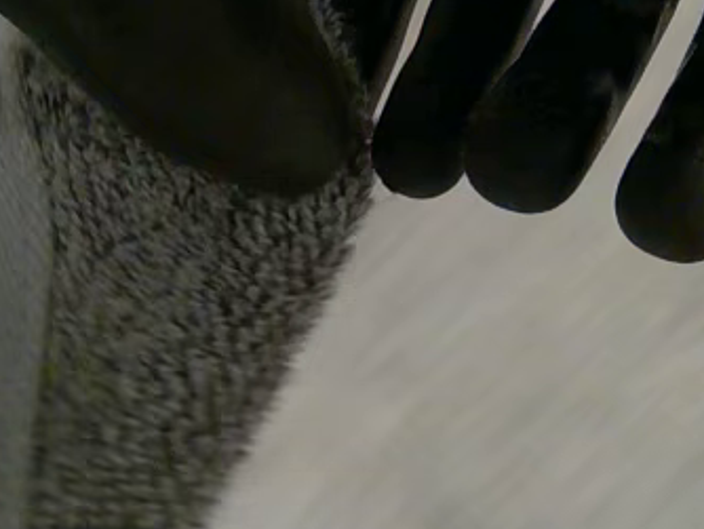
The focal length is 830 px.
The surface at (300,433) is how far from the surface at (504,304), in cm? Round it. about 17 cm
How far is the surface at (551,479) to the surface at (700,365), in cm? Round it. about 12 cm
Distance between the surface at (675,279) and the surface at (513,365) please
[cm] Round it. about 12 cm
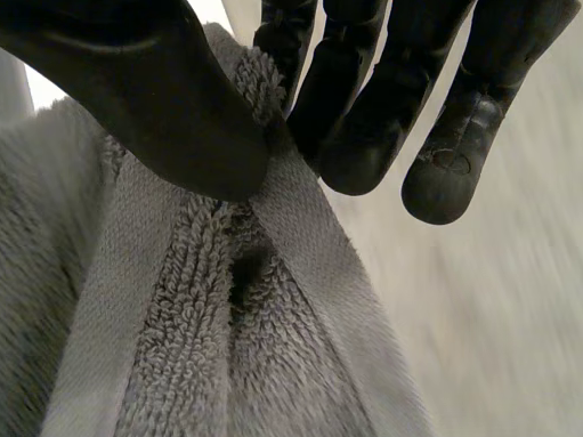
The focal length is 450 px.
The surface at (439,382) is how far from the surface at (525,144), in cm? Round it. about 31 cm
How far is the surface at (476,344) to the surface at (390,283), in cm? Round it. about 13 cm
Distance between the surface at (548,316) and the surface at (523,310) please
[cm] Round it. about 3 cm
